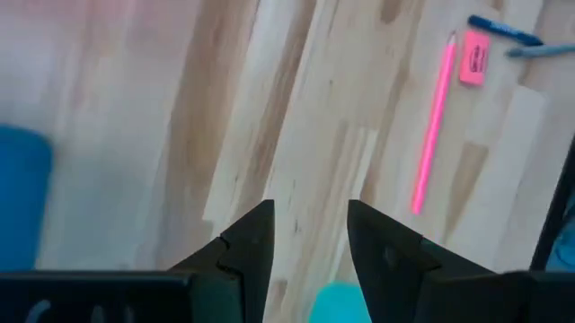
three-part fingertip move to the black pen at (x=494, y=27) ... right 18.7 centimeters; up 8.5 centimeters; forward 21.0 centimeters
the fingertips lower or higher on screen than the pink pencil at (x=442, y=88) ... lower
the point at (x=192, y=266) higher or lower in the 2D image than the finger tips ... lower
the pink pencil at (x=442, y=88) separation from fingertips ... 23.4 centimeters
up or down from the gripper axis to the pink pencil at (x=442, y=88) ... up
